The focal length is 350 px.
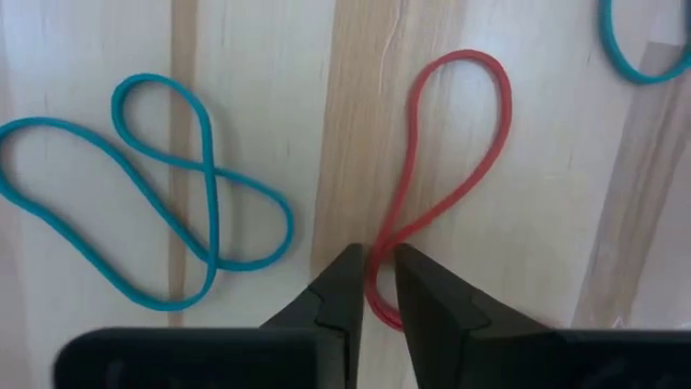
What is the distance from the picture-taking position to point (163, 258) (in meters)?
0.096

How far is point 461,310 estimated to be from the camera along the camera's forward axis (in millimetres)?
65

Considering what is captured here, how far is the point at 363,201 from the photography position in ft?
0.318

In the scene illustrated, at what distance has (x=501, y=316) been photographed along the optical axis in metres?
0.063

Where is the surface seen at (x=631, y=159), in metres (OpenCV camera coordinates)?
(0.082, -0.011, 0.101)

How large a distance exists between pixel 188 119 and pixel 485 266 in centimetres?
9.2

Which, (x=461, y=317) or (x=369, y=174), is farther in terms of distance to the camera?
(x=369, y=174)

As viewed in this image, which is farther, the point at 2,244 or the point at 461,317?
the point at 2,244

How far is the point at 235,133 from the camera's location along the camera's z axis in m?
0.090

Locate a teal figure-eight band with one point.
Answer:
(147, 189)

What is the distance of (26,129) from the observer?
8.7 cm

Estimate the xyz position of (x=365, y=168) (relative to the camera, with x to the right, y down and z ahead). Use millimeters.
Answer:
(5, -8, 95)

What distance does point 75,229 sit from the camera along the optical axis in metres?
0.092

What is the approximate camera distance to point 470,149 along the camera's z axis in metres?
0.096

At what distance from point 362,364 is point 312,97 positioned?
0.081 m

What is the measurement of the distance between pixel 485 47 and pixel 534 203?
4.6cm

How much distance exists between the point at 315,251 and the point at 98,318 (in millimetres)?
65
